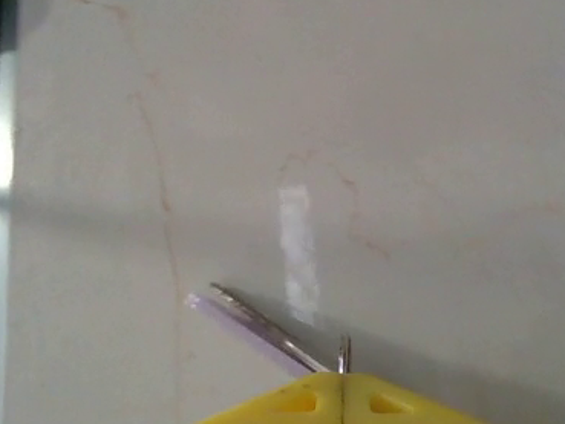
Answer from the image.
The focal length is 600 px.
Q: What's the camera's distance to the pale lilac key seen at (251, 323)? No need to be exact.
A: About 142 millimeters.
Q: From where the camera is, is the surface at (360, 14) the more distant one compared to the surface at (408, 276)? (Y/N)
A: Y.
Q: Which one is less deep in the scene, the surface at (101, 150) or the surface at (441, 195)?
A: The surface at (441, 195).
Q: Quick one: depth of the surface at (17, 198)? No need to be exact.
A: About 185 millimeters.
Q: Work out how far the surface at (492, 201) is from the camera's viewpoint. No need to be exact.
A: About 125 millimeters.
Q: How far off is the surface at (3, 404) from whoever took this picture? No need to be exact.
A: About 168 millimeters.
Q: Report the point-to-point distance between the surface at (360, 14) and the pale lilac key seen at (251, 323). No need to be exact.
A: About 81 millimeters.
